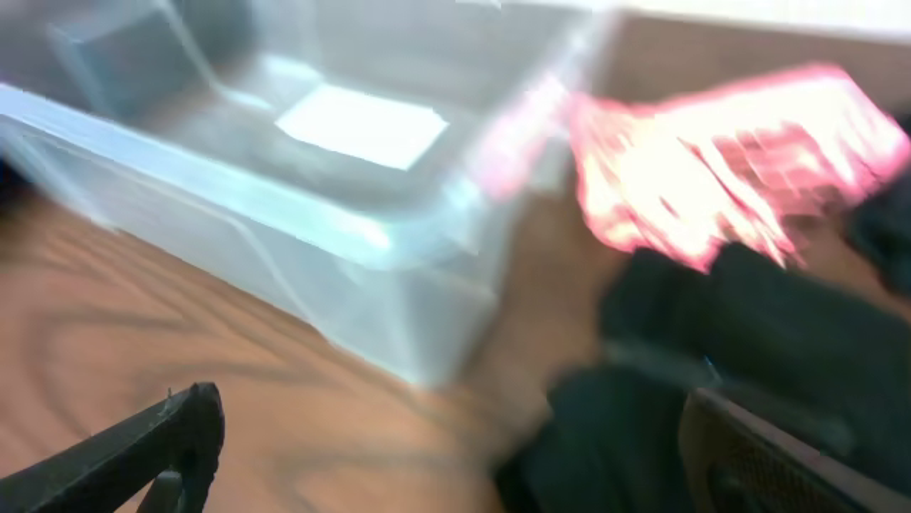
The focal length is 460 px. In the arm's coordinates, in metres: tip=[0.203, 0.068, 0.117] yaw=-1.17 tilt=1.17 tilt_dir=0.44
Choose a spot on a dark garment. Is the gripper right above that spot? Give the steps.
Dark garment: at (786, 334)
Going straight down, the gripper lands: below the picture
Error right in the picture ≈ 0.132 m
Error up in the picture ≈ 0.067 m
Picture right, in the arm's axes = (cos(yaw), sin(yaw)) = (cos(-1.17), sin(-1.17)) = (0.390, -0.921)
Picture up, in the arm's axes = (-sin(yaw), cos(yaw)) = (0.921, 0.390)
Move = error right * picture right + error up * picture up = 0.132 * (0.390, -0.921) + 0.067 * (0.921, 0.390) = (0.113, -0.095) m
Goal = tip + move = (0.203, 0.068) + (0.113, -0.095) = (0.316, -0.027) m
Length of the move = sqrt(0.113^2 + (-0.095)^2) = 0.148 m
Lined up (within 0.02 m)? 0.148 >= 0.02, so no
